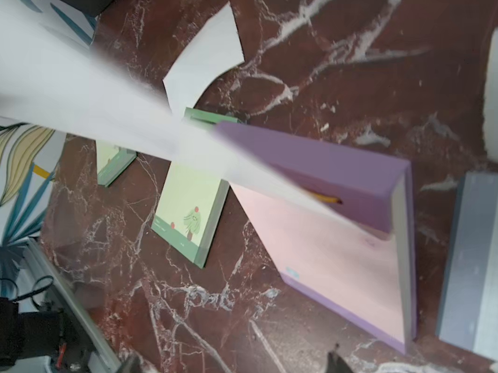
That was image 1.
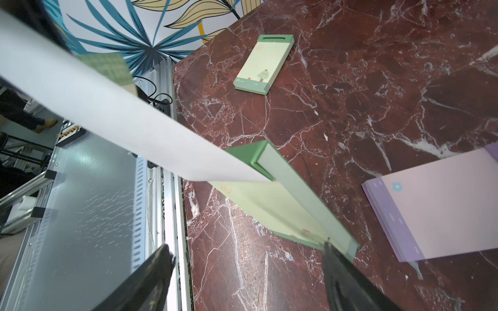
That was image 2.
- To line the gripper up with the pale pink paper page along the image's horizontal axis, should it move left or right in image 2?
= right
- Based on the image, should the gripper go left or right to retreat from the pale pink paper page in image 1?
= left
